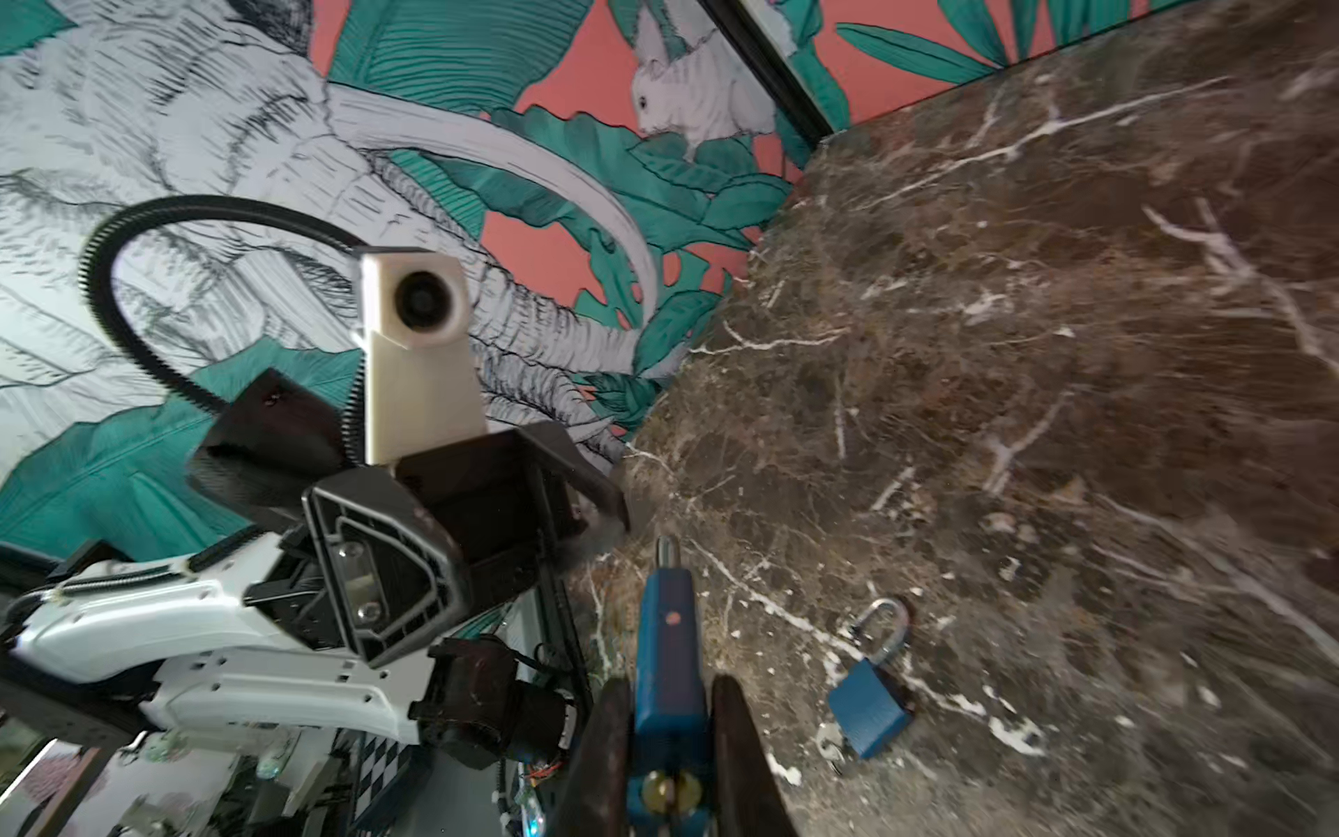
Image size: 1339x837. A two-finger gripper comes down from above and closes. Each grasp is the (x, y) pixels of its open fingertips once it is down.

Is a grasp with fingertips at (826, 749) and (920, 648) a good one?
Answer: Yes

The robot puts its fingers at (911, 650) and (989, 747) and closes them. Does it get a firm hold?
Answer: No

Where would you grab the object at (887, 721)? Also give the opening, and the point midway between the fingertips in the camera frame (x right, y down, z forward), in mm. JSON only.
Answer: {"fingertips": [[850, 656], [921, 748]], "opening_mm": 58, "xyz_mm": [124, 141, 268]}

